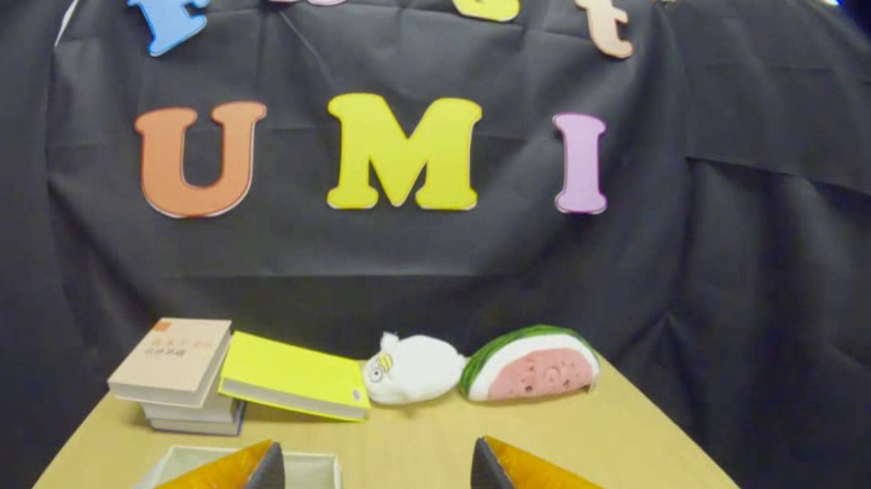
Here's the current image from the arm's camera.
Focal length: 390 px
Since the white plush toy won't move, the yellow book at (278, 373) must go to the right in the image to meet it.
direction to move the white plush toy to reach the tan book at (164, 373), left or right: left
